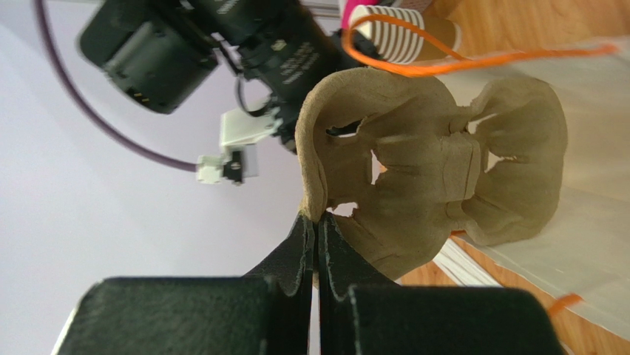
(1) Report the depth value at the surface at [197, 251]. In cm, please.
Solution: 70.4 cm
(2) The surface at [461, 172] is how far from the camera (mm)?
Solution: 157 mm
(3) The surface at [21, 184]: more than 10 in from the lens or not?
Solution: yep
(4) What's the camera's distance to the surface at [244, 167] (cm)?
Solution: 26.5 cm
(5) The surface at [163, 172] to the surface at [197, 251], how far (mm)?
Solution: 192 mm
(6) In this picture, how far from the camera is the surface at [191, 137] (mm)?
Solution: 743 mm
